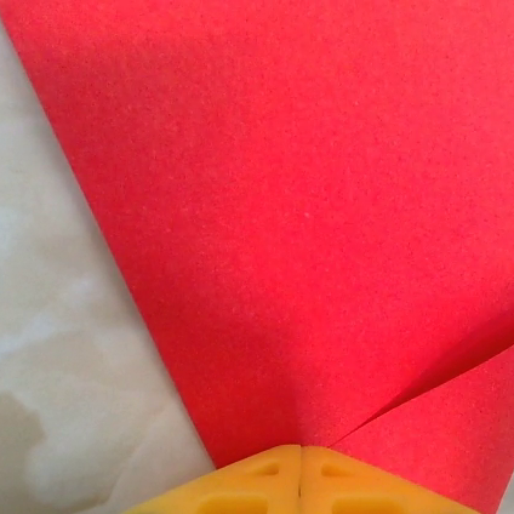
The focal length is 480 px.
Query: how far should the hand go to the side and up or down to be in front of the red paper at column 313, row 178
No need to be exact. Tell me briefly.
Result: Shift 0 in to the right and 2 in up.
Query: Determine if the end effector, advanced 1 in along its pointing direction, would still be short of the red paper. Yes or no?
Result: no
